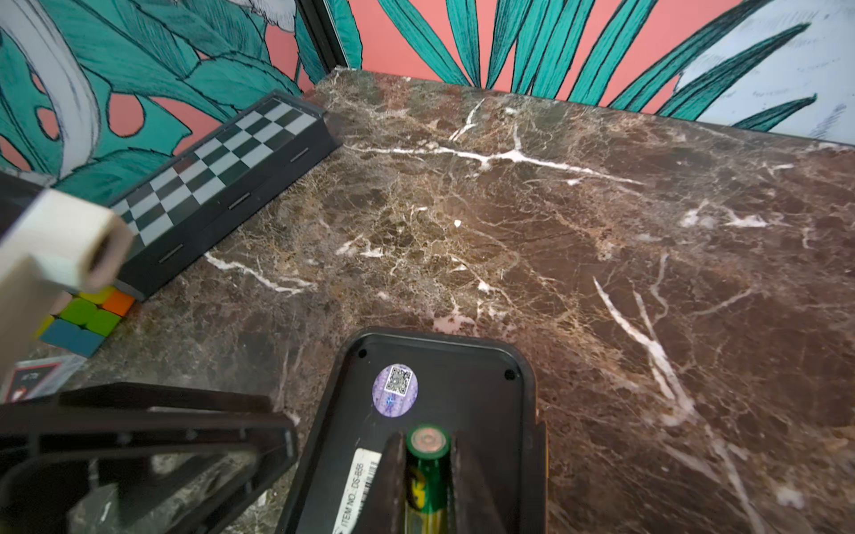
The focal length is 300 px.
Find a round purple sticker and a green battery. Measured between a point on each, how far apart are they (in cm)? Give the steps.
Round purple sticker: pixel (396, 384), depth ~ 14.7 cm
Green battery: pixel (429, 443), depth ~ 8.8 cm
Gap in the image plane ~ 1.5 cm
Depth gap = 14.7 - 8.8 = 5.9 cm
Total distance = sqrt(gap in the image plane**2 + depth gap**2) = sqrt(1.5**2 + 5.9**2) = 6.1 cm
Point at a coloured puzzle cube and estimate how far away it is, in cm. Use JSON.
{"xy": [84, 317], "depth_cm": 24.9}
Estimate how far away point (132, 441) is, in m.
0.084
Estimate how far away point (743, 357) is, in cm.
15.1
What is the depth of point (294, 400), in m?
0.194
